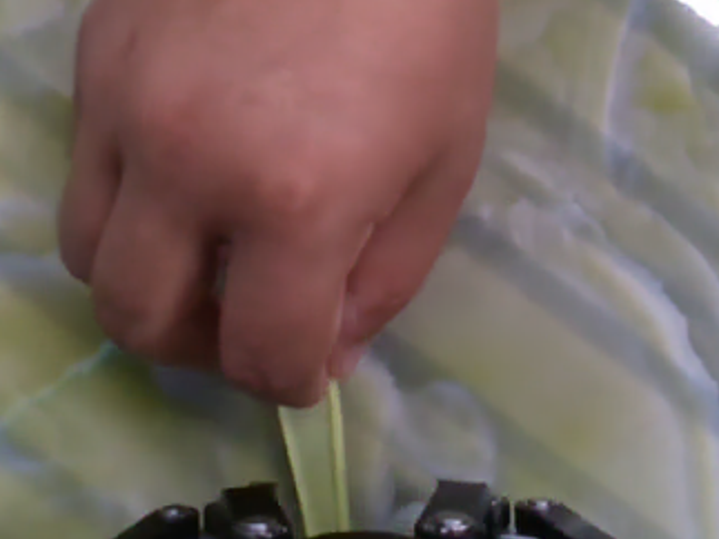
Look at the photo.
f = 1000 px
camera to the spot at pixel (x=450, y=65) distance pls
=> That's 20.1 cm.
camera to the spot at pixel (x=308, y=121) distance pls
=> That's 19.1 cm.
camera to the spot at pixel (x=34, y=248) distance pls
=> That's 27.1 cm.
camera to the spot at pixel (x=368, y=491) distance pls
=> That's 27.8 cm.
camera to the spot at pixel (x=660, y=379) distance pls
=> That's 28.3 cm.
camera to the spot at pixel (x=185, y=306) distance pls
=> That's 21.4 cm.
